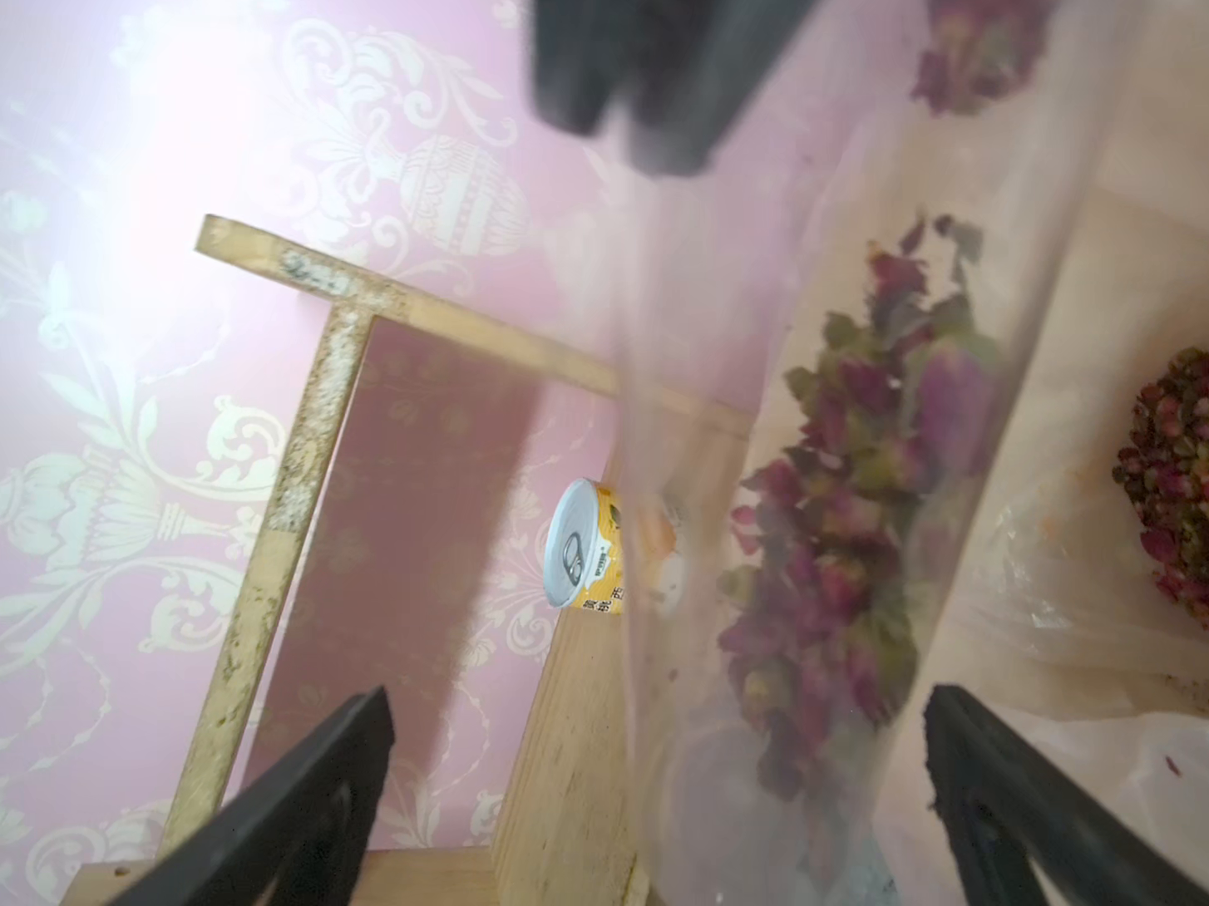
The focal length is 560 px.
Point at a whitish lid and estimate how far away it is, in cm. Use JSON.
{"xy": [571, 537], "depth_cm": 34.7}
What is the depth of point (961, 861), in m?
0.084
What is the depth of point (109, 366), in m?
0.368
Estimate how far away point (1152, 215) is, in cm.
21.2
